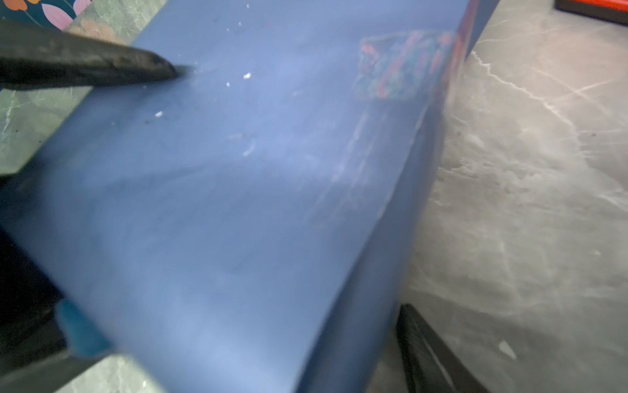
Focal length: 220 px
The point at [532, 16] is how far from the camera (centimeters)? 14.1 cm.
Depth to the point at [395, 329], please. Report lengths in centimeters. 9.8 cm.
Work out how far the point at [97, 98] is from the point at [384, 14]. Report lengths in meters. 0.109 m.
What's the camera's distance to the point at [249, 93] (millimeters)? 64 mm.
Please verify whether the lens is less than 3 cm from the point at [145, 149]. No.
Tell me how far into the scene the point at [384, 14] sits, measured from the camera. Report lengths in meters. 0.062 m.
